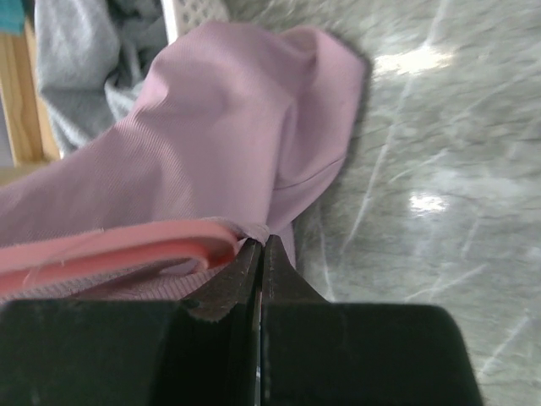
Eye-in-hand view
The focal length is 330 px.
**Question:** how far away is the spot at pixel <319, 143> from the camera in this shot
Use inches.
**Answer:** 9.9 inches

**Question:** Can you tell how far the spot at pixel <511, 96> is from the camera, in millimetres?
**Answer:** 189 millimetres

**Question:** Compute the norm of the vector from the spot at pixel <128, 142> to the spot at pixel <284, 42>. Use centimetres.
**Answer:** 13.6 centimetres

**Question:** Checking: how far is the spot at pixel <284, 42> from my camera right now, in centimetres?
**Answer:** 24.3 centimetres

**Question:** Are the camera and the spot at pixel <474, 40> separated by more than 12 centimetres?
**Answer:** yes

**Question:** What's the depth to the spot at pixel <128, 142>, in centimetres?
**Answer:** 18.2 centimetres

